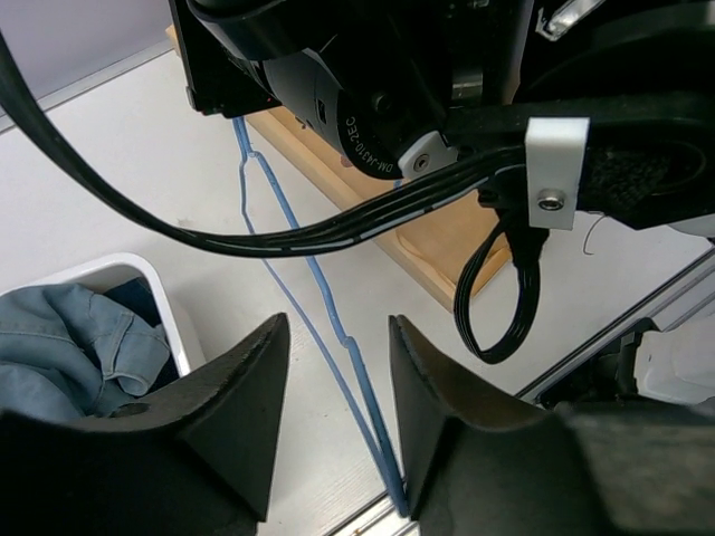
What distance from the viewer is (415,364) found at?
9.7cm

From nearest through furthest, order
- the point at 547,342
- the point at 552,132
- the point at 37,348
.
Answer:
the point at 552,132, the point at 37,348, the point at 547,342

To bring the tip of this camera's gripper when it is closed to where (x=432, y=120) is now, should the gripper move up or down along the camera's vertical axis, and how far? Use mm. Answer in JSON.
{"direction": "up", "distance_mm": 55}

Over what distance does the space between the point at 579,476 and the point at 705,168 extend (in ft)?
0.268

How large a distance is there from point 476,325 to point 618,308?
0.677ft

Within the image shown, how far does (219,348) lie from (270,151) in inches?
11.41

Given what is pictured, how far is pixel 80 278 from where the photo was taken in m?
0.422

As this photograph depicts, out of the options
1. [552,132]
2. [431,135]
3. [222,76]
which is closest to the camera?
[552,132]

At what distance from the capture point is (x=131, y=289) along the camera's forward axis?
0.450m

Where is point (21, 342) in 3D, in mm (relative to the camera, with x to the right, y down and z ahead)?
(-289, 60, 376)

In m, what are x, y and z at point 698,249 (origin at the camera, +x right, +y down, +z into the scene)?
(0.504, -0.034, 0.636)

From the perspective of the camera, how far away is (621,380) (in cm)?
46.9

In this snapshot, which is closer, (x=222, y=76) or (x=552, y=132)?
(x=552, y=132)

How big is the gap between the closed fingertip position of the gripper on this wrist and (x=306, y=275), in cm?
45.5

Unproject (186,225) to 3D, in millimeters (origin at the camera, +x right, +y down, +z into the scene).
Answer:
(-235, -67, 608)

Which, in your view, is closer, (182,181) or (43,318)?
(43,318)

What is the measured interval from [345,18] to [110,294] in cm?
44.5

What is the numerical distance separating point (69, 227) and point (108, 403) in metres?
0.316

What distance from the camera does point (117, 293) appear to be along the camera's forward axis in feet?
1.488

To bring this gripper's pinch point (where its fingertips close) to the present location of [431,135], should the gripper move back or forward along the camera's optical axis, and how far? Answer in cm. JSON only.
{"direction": "back", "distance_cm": 3.4}

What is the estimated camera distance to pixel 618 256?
62.8cm

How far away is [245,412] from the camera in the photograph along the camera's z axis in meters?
0.089

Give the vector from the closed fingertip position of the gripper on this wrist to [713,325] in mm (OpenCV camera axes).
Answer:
(284, 24, 189)

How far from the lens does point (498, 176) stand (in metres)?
0.100

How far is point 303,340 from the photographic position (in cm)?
58.0

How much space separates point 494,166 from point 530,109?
0.53 inches

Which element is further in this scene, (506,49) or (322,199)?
(322,199)
